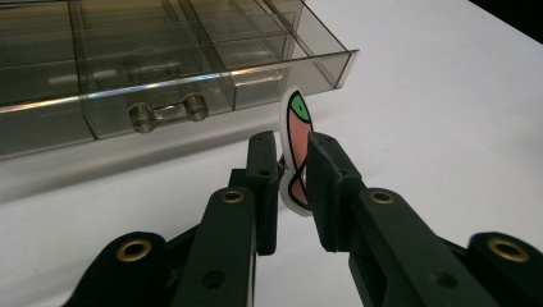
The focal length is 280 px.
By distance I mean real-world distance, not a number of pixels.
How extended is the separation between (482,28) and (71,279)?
2.015ft

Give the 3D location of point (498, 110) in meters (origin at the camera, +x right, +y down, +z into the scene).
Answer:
(0.265, -0.050, 0.321)

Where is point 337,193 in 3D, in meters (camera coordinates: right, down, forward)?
(0.019, 0.012, 0.081)

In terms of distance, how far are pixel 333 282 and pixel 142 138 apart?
17.6 centimetres

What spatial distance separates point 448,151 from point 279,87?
201mm

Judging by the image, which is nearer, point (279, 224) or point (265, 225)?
point (265, 225)

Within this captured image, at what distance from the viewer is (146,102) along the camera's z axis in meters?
0.130

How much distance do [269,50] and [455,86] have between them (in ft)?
0.844

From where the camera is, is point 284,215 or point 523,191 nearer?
point 284,215

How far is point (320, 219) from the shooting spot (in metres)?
0.090

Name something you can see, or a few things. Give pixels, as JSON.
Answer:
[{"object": "drawer box", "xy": [160, 70]}, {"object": "sticker", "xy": [295, 145]}]

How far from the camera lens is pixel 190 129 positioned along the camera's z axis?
0.765 ft

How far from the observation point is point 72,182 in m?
0.190

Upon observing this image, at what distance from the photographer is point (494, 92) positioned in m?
0.344

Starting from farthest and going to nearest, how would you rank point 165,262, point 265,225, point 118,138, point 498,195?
point 498,195
point 118,138
point 265,225
point 165,262

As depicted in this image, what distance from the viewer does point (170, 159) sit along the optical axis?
0.213 m

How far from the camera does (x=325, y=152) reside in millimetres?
91

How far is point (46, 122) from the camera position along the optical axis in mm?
117
